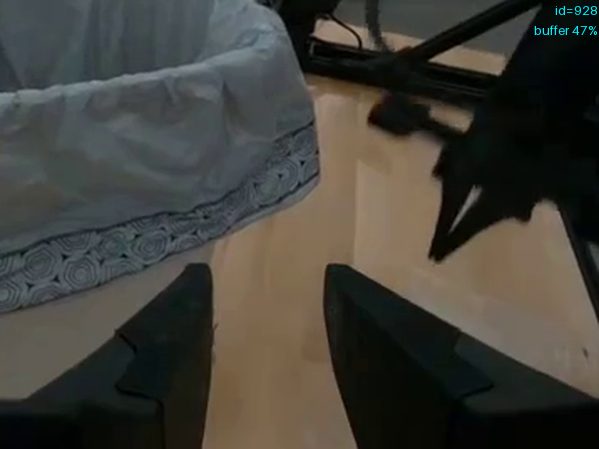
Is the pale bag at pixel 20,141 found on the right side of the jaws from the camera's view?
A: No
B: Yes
A: No
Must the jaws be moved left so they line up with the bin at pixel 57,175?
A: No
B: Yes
B: Yes
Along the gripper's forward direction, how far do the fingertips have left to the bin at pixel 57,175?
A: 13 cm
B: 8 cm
A: 13 cm
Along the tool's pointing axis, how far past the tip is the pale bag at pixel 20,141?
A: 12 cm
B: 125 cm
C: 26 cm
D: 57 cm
A: 12 cm
